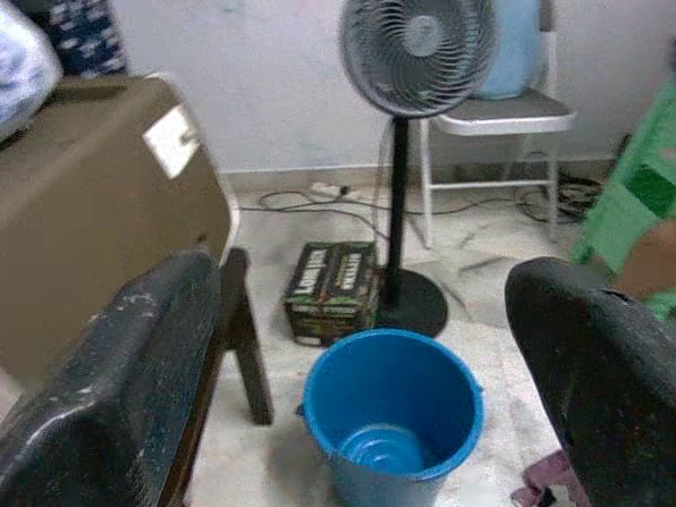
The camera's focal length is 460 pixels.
Estimate depth: the surface at column 129, row 99. Answer in a sentence.
Answer: It's 42.0 centimetres away.
Can you tell how far the surface at column 305, row 272 is from the camera? Answer in a sentence.
Answer: That's 107.5 centimetres.
Does the surface at column 209, row 323 sit beyond the 5.4 centimetres mark from the camera? Write 1 for yes and 0 for no.
Answer: 1
Distance from the surface at column 129, row 99 to the surface at column 551, row 245? Tell me briefly.
Answer: Around 126.1 centimetres, point to point.
Which lies at the greater depth: the surface at column 447, row 267 or the surface at column 455, row 93? Answer in a sentence.
Answer: It's the surface at column 447, row 267.
Range to the surface at column 620, row 174? Tell me briefly.
Answer: Around 112.5 centimetres.
Please report the distance between the lens and the surface at column 551, row 245. Tell me briefly.
Answer: Maybe 136.9 centimetres.
Using depth, how far is the surface at column 455, row 93 from the surface at column 209, row 323? Answer in a sentence.
Answer: I'd say 73.0 centimetres.
